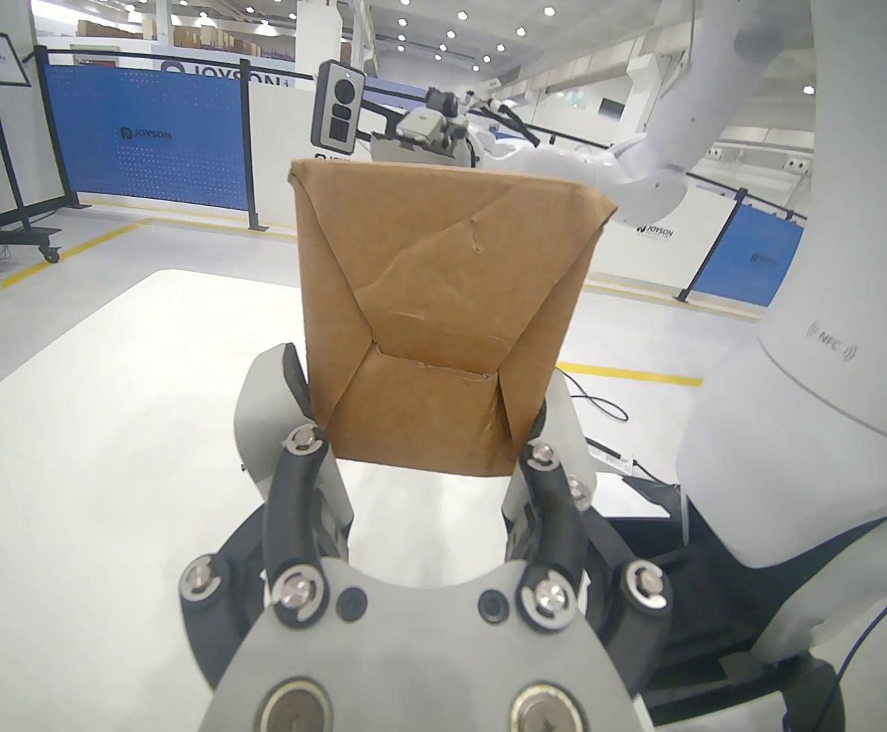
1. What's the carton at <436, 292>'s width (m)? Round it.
The carton at <436, 292>: about 0.07m.
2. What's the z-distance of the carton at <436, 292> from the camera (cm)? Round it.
The carton at <436, 292> sits about 9cm away.
